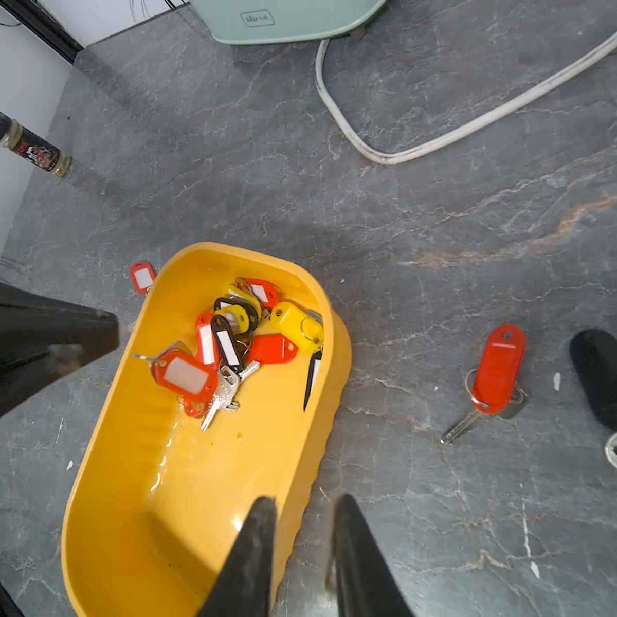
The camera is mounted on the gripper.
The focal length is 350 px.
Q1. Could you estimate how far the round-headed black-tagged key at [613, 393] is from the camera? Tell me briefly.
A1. Depth: 172 mm.

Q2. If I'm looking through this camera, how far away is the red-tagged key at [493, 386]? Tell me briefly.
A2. Roughly 190 mm from the viewpoint.

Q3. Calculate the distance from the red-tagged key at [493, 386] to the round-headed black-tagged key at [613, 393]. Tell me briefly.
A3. The distance is about 53 mm.

